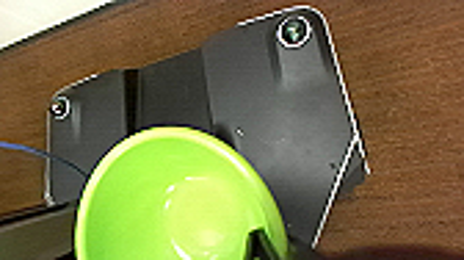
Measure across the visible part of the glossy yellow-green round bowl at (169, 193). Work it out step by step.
Real span ≈ 10.5 cm
Endpoints: (84, 193), (269, 193)
Span in the image = 269 - 84 = 185 px
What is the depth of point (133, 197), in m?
0.16
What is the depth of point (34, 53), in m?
0.91
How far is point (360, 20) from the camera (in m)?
0.61
